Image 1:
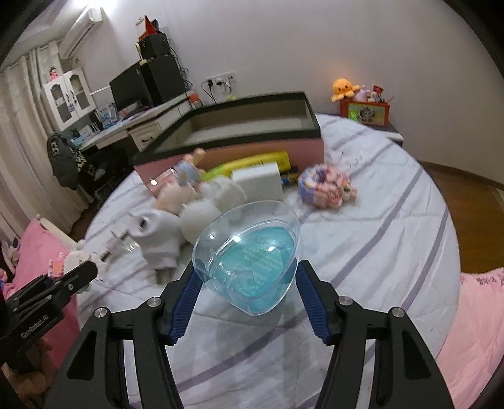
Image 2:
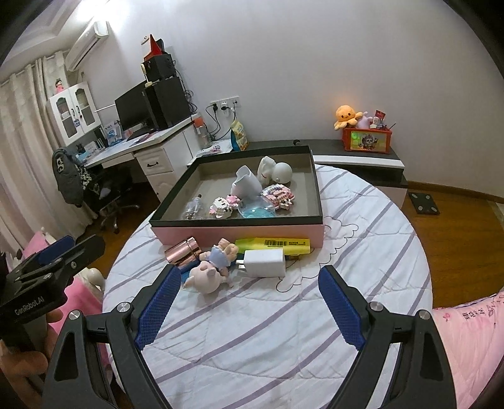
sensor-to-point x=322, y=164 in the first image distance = 0.217 meters.
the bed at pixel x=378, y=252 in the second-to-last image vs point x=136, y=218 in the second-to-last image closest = The bed at pixel x=378, y=252 in the second-to-last image.
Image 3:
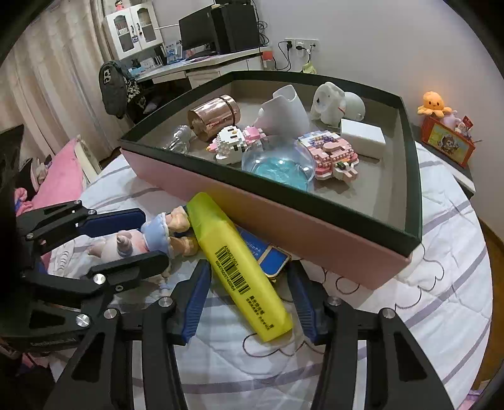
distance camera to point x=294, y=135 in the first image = 0.200 meters.
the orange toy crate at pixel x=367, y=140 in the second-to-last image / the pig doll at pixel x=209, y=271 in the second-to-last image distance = 1.220 meters.
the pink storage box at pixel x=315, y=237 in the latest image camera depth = 0.097 meters.
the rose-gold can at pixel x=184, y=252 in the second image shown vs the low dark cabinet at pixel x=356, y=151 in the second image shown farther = The low dark cabinet.
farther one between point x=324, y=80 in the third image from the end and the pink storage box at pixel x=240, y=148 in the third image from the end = Point x=324, y=80 in the third image from the end.
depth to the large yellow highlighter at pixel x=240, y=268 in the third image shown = 0.102 meters.
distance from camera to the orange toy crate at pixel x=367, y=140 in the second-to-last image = 0.982 meters.
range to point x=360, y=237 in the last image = 0.077 meters.
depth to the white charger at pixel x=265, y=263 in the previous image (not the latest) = 0.227 meters.
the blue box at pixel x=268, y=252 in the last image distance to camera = 0.115 meters.
